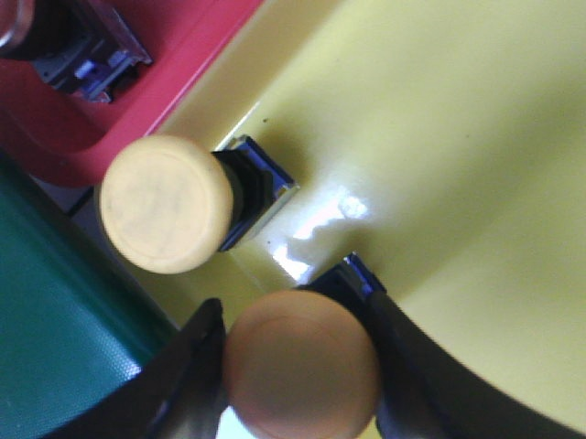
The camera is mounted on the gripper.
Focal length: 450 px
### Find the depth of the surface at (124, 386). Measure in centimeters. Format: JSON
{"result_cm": 7.6}

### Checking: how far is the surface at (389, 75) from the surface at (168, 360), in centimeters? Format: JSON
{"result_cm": 14.0}

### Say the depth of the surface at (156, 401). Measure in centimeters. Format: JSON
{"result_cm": 7.1}

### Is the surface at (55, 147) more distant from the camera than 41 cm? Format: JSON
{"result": false}

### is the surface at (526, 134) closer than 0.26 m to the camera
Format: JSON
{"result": true}

